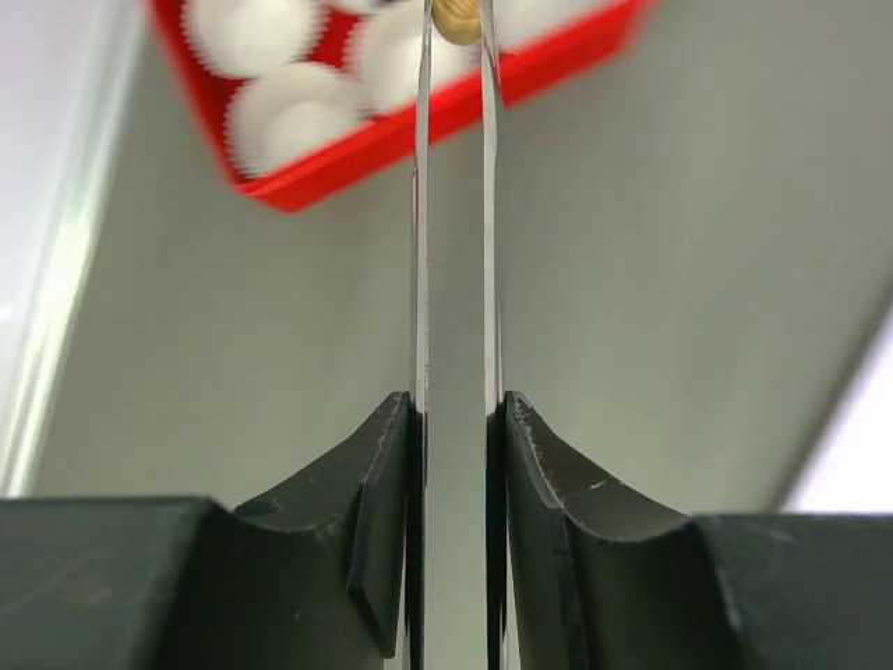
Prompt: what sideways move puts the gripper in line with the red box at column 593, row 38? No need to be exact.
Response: 71 mm right

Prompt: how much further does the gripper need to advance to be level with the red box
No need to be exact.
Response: 223 mm

